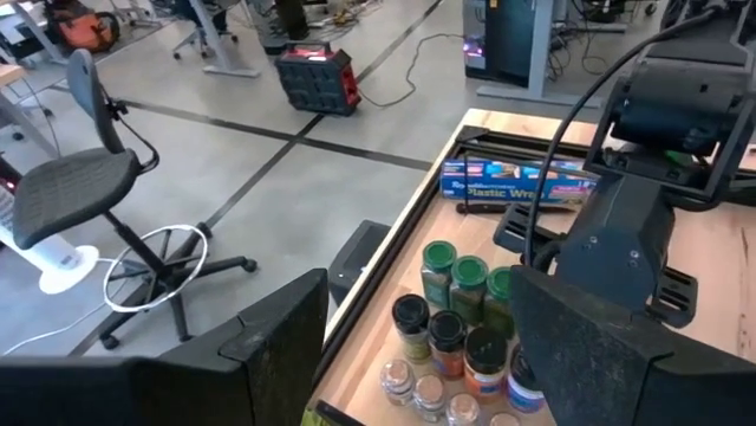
**Question:** Hey, is the green lid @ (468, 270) off to the left of your fingertips? Write 1 for yes and 0 for no.
**Answer:** 0

**Question:** Is the green-lidded spice jar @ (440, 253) out of reach for the gripper fingertips if they can only go 0.24 meters in a straight line? Write 1 for yes and 0 for no.
**Answer:** 1

**Question:** Moving forward 0.5 meters, would the gripper's fingertips go farther than the green lid? Write 1 for yes and 0 for no.
**Answer:** 1

